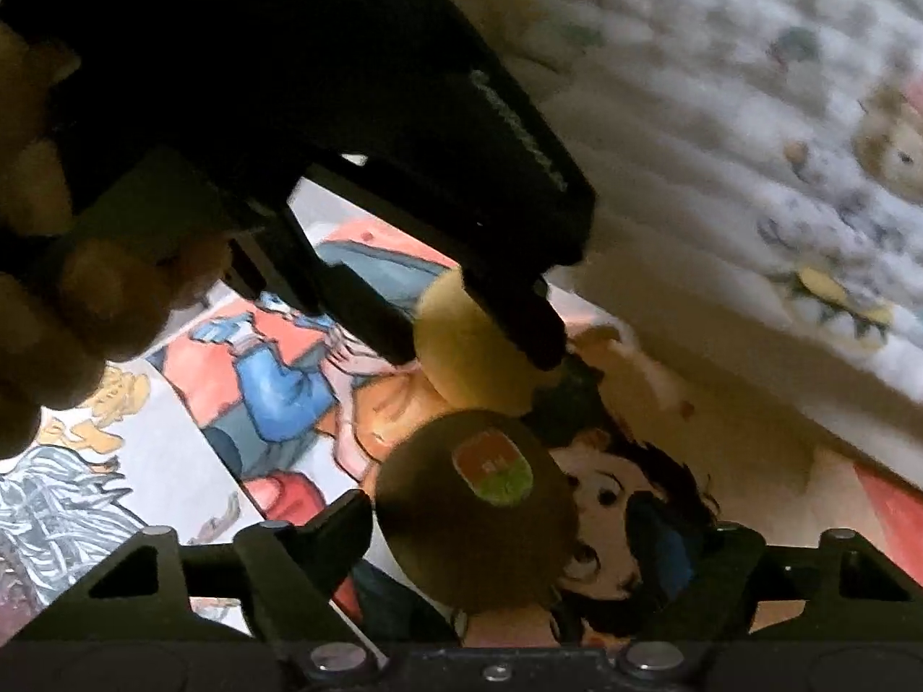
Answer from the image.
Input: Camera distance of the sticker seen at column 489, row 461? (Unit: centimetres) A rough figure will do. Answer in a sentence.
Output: Relative to the camera, the sticker seen at column 489, row 461 sits at a depth of 14 cm.
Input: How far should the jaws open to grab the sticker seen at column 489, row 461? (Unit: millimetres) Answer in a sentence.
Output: The physical width of the sticker seen at column 489, row 461 comes out to 22 mm.
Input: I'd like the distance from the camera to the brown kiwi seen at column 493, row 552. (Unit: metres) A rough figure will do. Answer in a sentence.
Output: Measured from the camera, the brown kiwi seen at column 493, row 552 is 0.14 m away.
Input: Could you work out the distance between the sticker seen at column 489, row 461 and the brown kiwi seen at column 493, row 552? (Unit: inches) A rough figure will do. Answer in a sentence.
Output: The sticker seen at column 489, row 461 and the brown kiwi seen at column 493, row 552 sit about 1 in from each other.
